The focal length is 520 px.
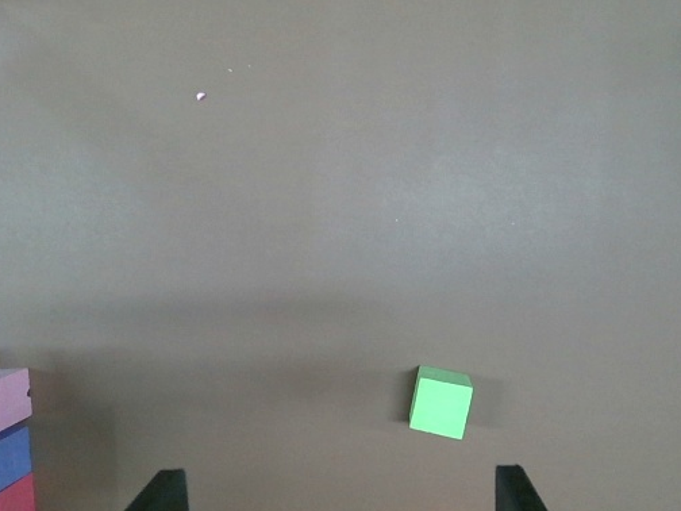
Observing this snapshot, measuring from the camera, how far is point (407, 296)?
0.618 m

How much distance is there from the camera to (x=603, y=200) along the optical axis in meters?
0.594

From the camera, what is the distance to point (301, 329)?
631mm

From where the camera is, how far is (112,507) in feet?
2.165

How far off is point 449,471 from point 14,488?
0.526 meters

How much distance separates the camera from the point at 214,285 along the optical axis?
2.095 ft

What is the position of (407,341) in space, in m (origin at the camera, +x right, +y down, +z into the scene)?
(0.081, 0.103, 0.620)

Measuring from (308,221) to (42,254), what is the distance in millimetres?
327

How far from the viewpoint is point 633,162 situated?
23.18 inches

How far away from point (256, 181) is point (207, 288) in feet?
0.461

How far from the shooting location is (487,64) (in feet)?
1.971

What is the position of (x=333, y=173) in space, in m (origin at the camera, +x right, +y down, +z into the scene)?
(-0.008, -0.095, 0.621)

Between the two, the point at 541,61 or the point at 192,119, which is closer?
the point at 541,61

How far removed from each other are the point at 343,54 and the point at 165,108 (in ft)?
0.716

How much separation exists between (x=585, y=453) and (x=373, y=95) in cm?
49.9

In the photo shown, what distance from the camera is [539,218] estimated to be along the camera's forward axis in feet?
1.972

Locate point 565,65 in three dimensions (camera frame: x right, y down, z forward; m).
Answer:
(0.259, -0.218, 0.593)

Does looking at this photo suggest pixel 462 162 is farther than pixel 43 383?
No

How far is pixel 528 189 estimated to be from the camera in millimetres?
601

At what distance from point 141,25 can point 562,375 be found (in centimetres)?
64.6
